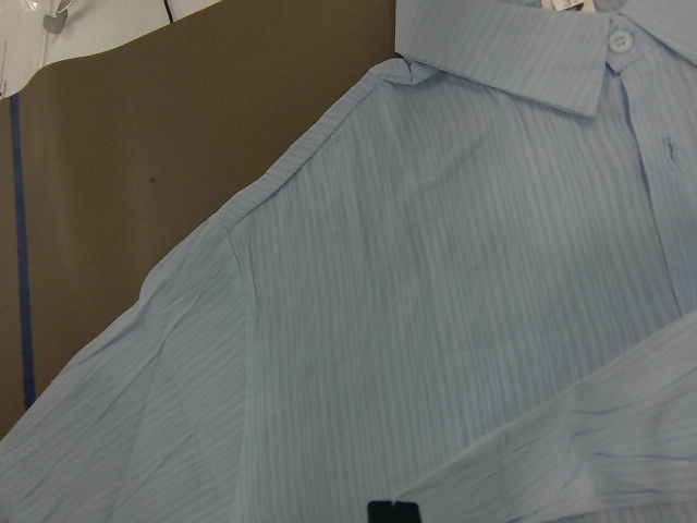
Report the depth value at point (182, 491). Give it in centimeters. 31
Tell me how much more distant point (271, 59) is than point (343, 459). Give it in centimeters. 6
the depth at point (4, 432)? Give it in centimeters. 36
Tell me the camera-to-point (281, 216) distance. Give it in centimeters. 32
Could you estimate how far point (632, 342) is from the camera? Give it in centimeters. 25
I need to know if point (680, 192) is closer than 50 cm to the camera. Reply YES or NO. YES
